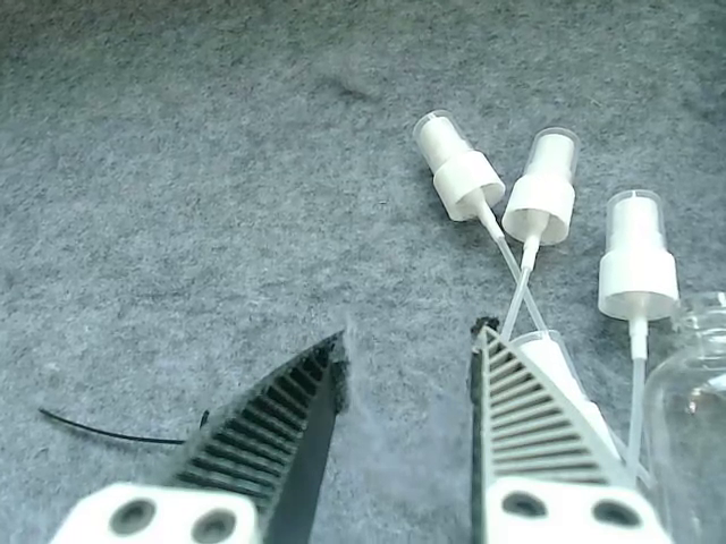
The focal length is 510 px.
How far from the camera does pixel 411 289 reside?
0.636ft

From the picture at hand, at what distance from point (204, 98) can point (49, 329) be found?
0.443ft

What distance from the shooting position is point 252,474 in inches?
3.43

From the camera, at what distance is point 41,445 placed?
19.8 cm

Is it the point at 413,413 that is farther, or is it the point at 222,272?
the point at 222,272

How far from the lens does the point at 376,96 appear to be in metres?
0.242

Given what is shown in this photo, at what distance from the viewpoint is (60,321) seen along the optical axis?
22.3 cm

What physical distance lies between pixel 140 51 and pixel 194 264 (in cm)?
15.7

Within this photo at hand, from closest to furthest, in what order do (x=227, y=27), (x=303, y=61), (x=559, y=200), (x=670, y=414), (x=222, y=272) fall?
(x=670, y=414)
(x=559, y=200)
(x=222, y=272)
(x=303, y=61)
(x=227, y=27)

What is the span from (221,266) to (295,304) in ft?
0.130

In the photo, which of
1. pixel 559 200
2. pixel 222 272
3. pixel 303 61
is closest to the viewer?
pixel 559 200

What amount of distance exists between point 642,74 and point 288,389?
0.200 metres

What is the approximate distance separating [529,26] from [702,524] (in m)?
0.211

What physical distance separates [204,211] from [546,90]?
160 millimetres

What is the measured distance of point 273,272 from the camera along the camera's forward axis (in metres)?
0.211

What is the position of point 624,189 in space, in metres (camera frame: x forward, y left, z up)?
(0.194, -0.099, 0.031)

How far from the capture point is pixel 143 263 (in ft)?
0.746

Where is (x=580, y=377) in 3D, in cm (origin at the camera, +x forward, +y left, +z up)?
(16.7, -7.1, -3.5)

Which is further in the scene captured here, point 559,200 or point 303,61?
point 303,61

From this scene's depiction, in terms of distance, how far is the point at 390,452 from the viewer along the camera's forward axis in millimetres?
169

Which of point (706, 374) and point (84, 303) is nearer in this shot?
point (706, 374)

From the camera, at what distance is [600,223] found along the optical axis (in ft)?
0.622

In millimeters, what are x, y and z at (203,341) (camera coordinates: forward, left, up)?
(203, 63, -28)
